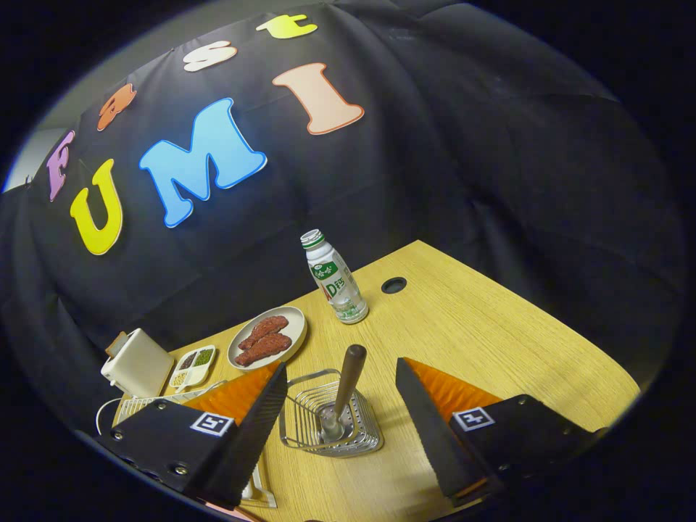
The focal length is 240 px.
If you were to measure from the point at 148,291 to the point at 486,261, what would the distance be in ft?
3.597

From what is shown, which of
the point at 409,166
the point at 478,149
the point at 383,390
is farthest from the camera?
the point at 409,166

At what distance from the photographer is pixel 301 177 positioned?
55.6cm

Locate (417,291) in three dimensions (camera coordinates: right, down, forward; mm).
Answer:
(139, 67, 453)

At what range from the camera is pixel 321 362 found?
0.355 meters

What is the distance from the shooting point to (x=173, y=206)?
510 millimetres

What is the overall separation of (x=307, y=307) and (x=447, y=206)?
1.676 feet

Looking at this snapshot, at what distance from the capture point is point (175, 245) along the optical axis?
54.4 cm

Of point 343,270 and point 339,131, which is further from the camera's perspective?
point 339,131

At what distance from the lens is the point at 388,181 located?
0.596 m

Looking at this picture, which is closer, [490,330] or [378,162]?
[490,330]

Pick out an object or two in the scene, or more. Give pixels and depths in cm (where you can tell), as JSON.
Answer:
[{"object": "wire basket", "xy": [330, 424]}, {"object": "wooden table", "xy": [489, 349], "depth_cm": 24.8}, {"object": "plastic bottle", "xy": [336, 278], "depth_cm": 39.4}, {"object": "square black-and-white marker", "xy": [212, 424], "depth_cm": 5.5}, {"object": "white box", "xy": [137, 362]}, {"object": "small divided dish", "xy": [193, 364], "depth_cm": 46.4}]

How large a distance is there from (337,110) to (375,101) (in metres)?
0.113

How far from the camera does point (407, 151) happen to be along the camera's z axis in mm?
572

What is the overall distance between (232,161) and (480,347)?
0.679m

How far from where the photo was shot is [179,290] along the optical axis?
0.582 meters

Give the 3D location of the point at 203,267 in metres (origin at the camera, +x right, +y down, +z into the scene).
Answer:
(-0.405, 0.016, 0.578)

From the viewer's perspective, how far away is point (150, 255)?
53.2 centimetres
